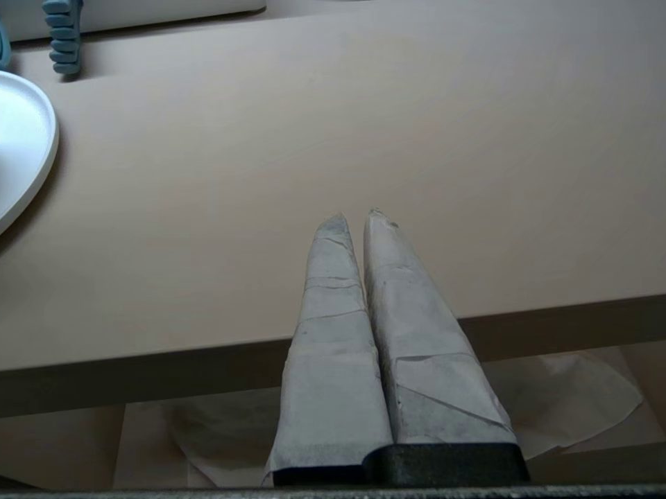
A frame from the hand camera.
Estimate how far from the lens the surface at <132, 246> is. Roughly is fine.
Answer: 0.25 m.
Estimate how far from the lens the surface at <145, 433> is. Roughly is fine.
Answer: 0.64 m.
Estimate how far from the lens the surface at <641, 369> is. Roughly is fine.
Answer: 0.62 m.
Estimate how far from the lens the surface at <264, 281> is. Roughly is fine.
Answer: 0.23 m.
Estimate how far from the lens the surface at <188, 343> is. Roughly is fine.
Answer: 0.21 m.
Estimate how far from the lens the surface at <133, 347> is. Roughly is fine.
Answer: 0.21 m.
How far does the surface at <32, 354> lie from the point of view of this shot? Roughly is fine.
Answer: 0.21 m.
